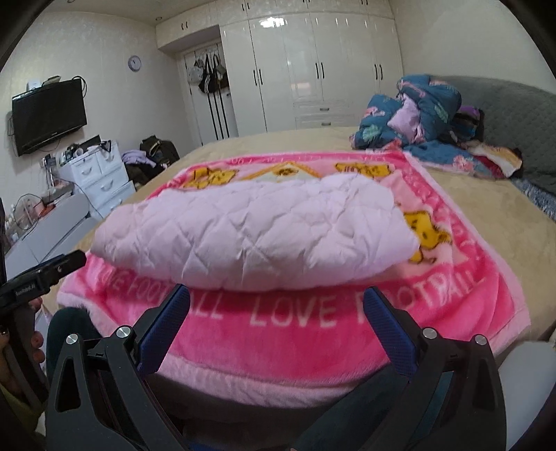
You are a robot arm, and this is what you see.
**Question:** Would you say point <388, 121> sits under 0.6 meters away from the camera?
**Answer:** no

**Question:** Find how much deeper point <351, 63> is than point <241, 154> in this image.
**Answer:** 0.863 meters

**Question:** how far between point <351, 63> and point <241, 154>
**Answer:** 2.250 meters

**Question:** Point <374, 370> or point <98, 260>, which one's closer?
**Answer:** point <374, 370>

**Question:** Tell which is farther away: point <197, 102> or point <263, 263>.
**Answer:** point <197, 102>

